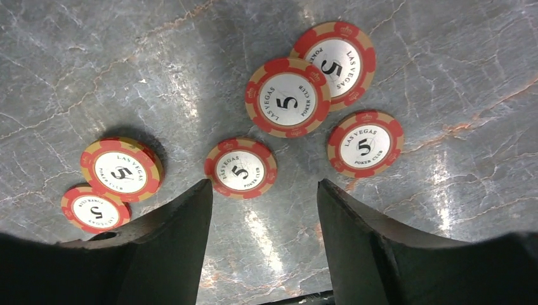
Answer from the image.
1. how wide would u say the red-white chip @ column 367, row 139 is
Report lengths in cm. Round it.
4 cm.
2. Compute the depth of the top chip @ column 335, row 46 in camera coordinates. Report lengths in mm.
118 mm.
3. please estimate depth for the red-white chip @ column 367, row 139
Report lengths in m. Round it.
0.14 m.
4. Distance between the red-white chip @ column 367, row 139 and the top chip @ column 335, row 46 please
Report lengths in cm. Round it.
5 cm.
